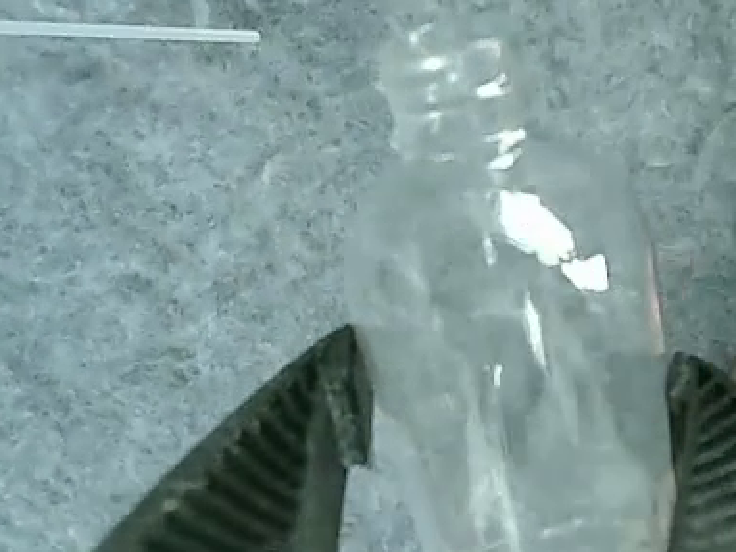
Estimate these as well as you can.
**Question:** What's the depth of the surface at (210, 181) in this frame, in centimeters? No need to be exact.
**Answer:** 22 centimeters

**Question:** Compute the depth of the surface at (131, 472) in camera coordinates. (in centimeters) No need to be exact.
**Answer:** 23 centimeters

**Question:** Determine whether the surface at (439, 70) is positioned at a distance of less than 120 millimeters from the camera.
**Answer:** nope

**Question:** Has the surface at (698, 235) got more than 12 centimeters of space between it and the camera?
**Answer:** yep

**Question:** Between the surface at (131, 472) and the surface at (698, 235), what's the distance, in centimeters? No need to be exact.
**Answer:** 16 centimeters

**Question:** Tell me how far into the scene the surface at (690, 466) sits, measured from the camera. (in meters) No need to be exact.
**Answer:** 0.10 meters

